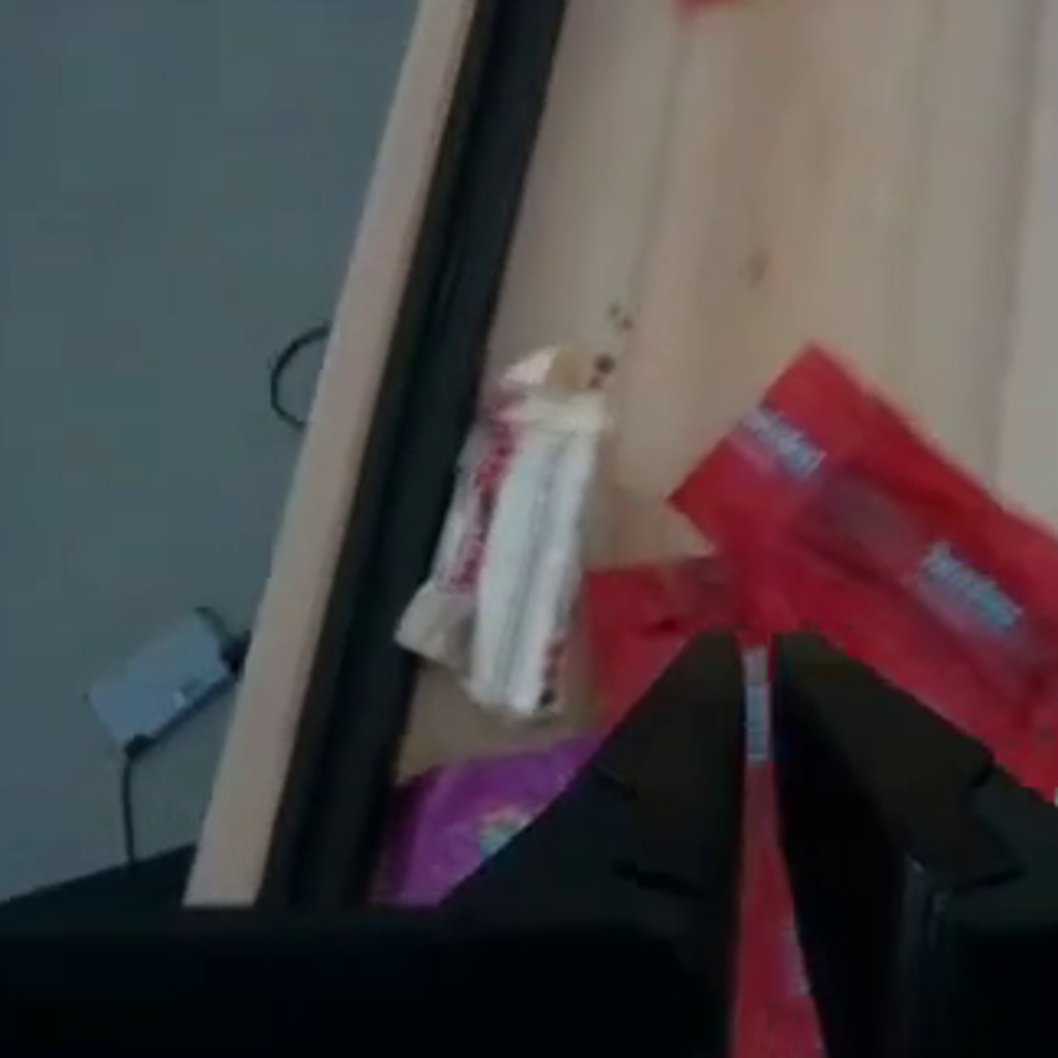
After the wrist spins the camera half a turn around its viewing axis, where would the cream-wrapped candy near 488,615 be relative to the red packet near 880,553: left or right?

right

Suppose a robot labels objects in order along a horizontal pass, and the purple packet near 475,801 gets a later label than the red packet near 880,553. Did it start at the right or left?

right

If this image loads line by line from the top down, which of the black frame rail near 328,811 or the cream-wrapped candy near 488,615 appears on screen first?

the cream-wrapped candy

